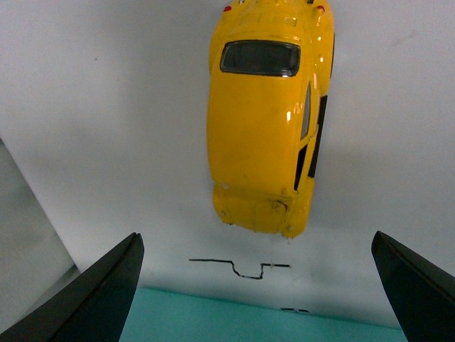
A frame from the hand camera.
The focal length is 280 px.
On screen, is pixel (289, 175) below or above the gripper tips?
Above.
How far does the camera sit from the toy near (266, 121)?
Approx. 92mm.
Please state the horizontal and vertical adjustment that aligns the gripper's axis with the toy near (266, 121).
Right 4mm / up 38mm.
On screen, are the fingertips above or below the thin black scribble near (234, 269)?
Above.
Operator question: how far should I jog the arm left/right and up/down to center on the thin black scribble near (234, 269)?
Left 4mm / down 85mm.
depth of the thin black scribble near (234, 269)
Approx. 196mm.
